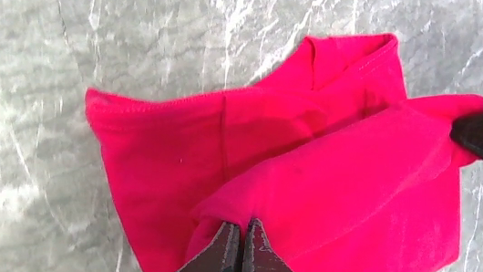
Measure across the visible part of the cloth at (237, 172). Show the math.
True size ≈ 22.2 cm
Opposite edges: (107, 178), (470, 162)
Apparent size = √((470 - 107)² + (178 - 162)²) = 363 px
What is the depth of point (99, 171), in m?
0.189
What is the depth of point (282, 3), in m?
0.239
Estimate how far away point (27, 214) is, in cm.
17.3
